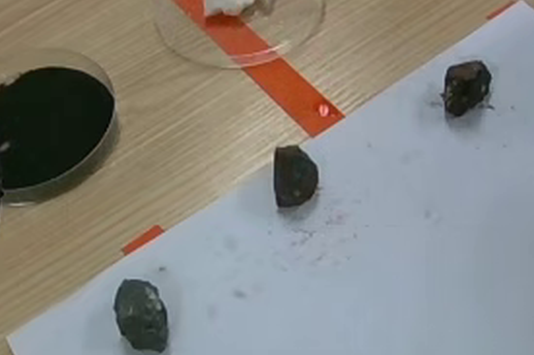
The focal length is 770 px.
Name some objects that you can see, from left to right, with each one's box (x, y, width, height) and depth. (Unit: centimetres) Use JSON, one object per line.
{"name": "dark rock", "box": [115, 279, 54, 74], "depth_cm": 29.5}
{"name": "dark rock", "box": [274, 145, 44, 65], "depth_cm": 32.6}
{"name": "dark rock", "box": [443, 60, 48, 58], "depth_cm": 34.2}

